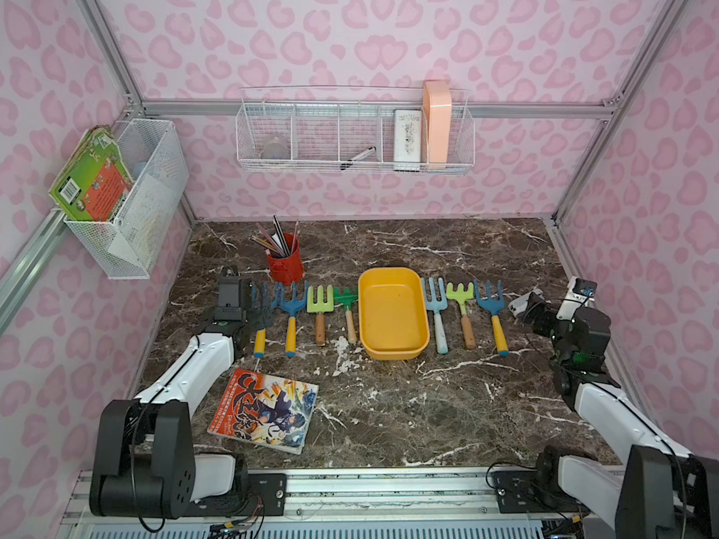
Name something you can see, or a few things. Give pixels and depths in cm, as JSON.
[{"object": "white card box", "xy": [407, 124], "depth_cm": 93.5}, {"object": "pink box", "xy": [437, 95], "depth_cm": 83.5}, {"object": "grey round object", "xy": [274, 149], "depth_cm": 99.0}, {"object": "white papers in basket", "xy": [137, 238], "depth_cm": 83.7}, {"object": "manga comic book", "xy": [264, 409], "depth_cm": 84.6}, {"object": "green red book", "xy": [93, 182], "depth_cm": 73.7}]
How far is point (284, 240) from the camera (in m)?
1.04
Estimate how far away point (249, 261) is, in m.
1.14
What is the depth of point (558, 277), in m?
1.08
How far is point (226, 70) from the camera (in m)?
0.92
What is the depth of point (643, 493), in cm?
41.7
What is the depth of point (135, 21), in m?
0.83
